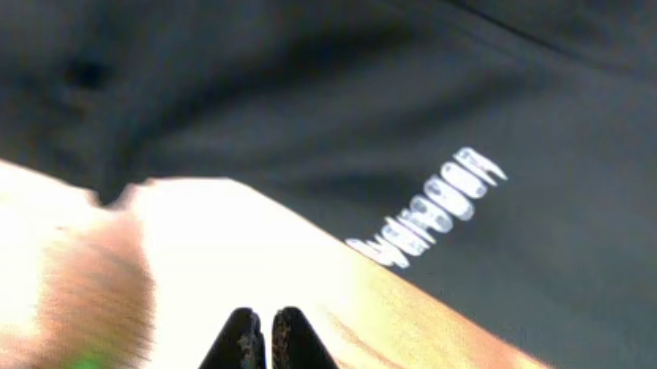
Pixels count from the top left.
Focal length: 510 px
Query: Let me know the depth of the black cloth at (422, 73). [millimetres] Number only.
Result: 178
Query: Could you figure out which of the spot at (188, 180) and the spot at (477, 279) is farther away?
Result: spot at (477, 279)
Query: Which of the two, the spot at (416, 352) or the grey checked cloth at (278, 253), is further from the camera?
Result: no grey checked cloth in this image
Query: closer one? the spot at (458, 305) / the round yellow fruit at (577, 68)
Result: round yellow fruit not found
